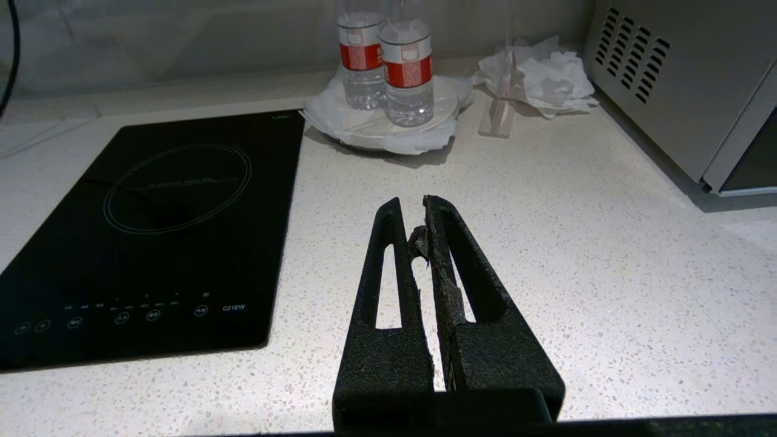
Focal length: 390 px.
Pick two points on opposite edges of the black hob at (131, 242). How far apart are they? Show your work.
Real span ≈ 30.6 cm
Edge pixels: (19, 253), (286, 227)
Span in pixels = √((286 - 19)² + (253 - 227)²) = 268 px
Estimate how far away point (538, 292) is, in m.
0.358
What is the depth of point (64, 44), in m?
0.614
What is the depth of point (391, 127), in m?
0.537
